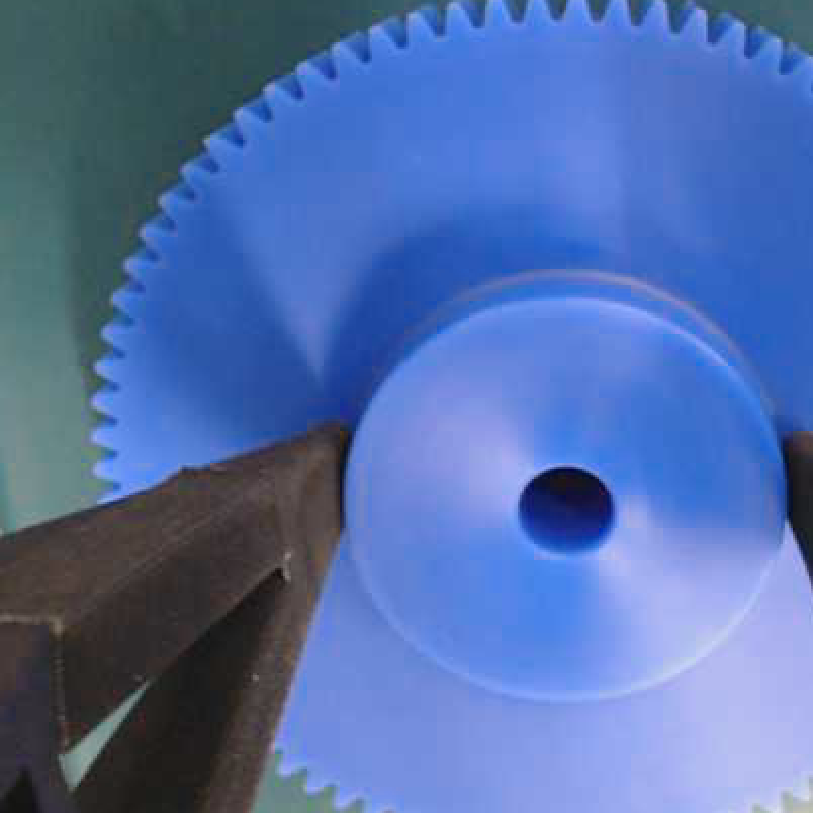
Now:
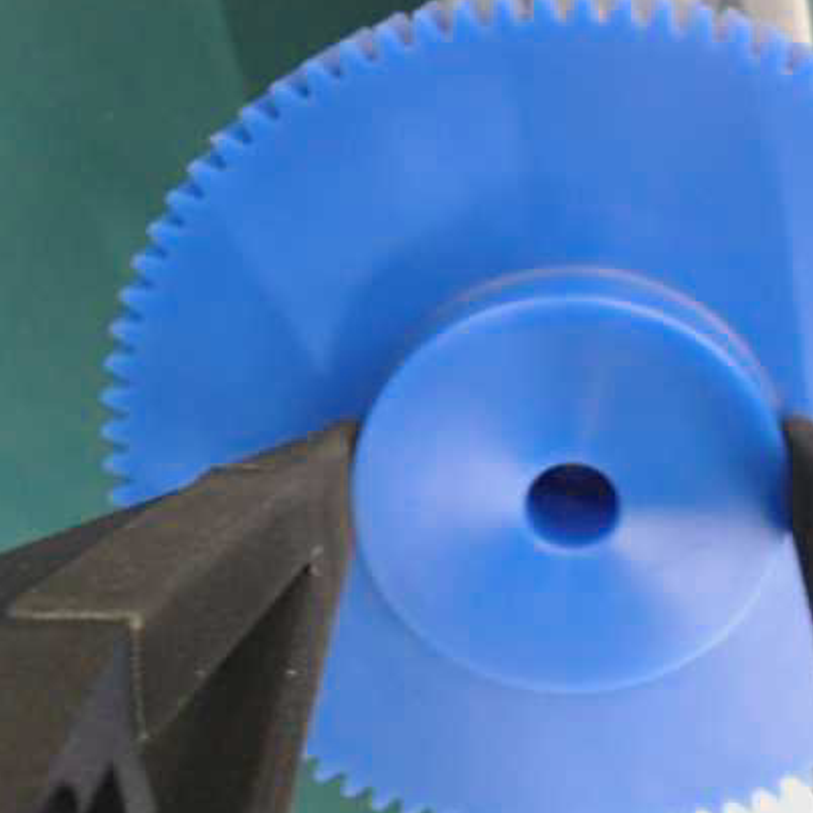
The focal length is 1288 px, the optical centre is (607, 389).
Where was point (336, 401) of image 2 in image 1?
moved
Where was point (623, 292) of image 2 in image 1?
moved
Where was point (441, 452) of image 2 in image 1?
moved
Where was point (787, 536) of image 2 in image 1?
moved
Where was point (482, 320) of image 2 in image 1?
moved
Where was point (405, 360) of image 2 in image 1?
moved
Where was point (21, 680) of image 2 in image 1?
on the gripper
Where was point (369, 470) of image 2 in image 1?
moved
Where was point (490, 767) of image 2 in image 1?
out of view
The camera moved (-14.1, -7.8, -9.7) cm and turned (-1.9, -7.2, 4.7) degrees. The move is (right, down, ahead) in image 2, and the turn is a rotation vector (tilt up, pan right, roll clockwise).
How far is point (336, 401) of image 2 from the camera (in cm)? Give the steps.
Match in image 1: it moved, so can't triangulate
Depth ≈ 17.0 cm
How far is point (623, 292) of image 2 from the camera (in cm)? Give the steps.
Match in image 1: it moved, so can't triangulate
Depth ≈ 15.4 cm
